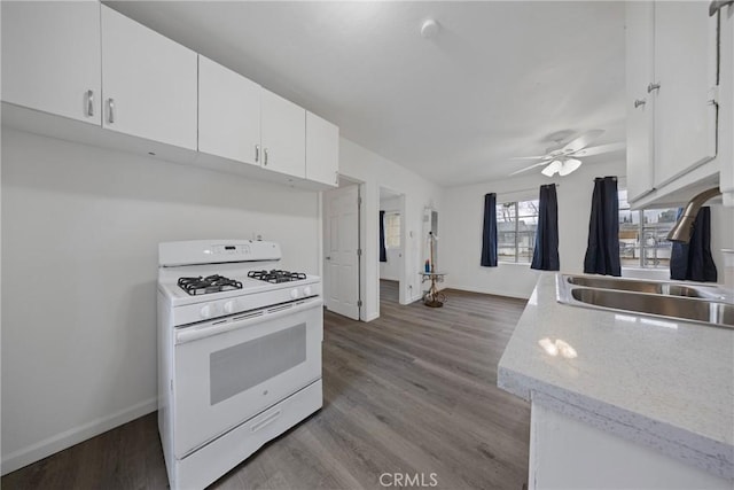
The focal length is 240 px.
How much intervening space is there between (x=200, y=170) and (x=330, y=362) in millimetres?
1965

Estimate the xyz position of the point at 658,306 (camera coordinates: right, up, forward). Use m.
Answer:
(1.44, -0.30, 1.18)

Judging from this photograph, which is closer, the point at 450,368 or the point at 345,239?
the point at 450,368

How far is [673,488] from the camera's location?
1.31 ft

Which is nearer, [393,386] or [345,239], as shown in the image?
[393,386]

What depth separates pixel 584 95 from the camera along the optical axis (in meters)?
2.07

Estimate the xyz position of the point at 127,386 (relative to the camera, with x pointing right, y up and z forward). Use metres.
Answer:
(-1.53, -0.90, 1.54)

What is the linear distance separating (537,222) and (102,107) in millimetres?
5583

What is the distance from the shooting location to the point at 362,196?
3.30 m

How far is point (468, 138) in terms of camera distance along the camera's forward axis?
2955mm

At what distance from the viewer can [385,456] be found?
1.32 meters

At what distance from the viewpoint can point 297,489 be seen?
3.76 ft

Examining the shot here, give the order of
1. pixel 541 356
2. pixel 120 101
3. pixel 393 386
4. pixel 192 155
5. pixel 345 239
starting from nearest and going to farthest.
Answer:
pixel 541 356 → pixel 120 101 → pixel 192 155 → pixel 393 386 → pixel 345 239

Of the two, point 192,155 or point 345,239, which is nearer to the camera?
point 192,155

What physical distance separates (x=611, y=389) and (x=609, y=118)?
127 inches

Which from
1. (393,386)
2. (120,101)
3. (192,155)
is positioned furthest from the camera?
(393,386)

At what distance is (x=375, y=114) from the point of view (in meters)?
2.38

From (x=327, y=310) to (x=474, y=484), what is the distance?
9.71 feet

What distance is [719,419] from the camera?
1.21 ft

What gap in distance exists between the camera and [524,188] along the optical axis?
4.59m

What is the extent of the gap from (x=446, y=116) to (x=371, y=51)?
3.75ft

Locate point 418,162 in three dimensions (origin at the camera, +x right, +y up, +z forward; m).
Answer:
(0.82, 1.33, 3.85)

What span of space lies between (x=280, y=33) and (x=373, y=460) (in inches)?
100.0
